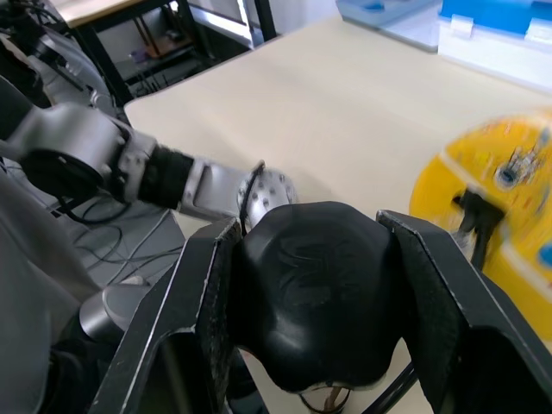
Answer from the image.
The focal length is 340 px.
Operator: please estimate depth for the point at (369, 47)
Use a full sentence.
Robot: The picture puts the point at (369, 47) at a depth of 0.658 meters.
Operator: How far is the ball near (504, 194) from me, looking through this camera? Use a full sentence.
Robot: In camera coordinates, the ball near (504, 194) has a depth of 0.242 meters.
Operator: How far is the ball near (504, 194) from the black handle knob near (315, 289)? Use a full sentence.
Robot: The actual distance between the ball near (504, 194) and the black handle knob near (315, 289) is close to 0.232 meters.
